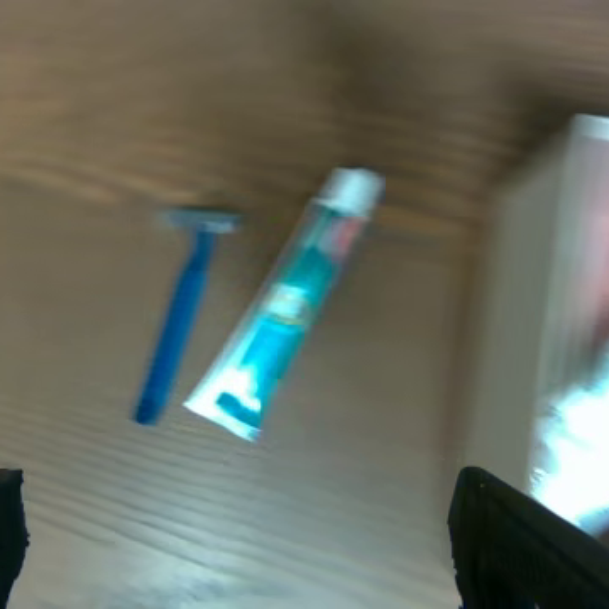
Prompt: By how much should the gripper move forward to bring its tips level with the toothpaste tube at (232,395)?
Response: 6.1 inches

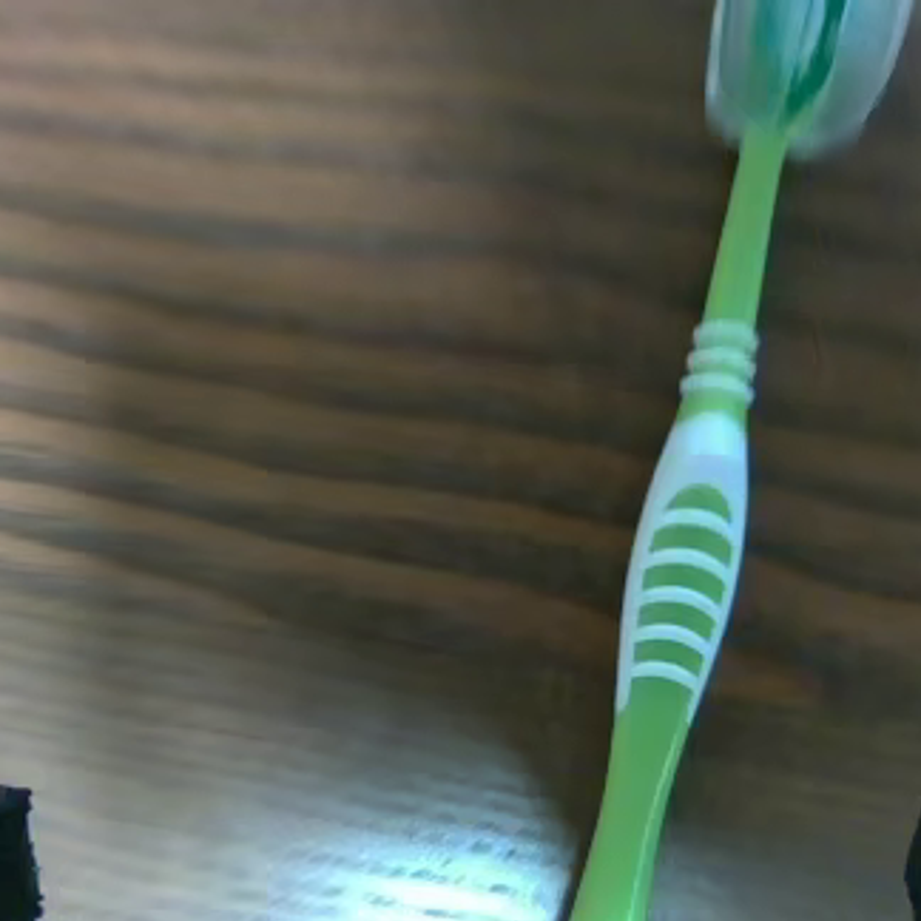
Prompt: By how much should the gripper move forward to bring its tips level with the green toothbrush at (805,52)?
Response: 2.2 inches

